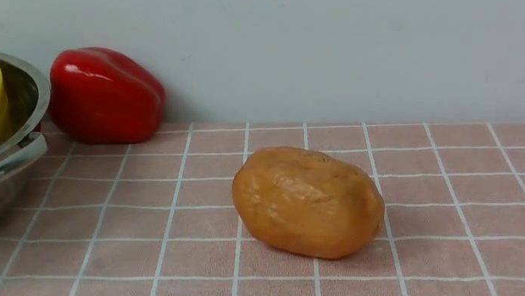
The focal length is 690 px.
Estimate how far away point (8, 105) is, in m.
0.48
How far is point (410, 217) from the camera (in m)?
0.43
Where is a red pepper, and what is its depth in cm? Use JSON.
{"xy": [109, 95], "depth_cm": 50.2}
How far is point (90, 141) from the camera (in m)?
0.53
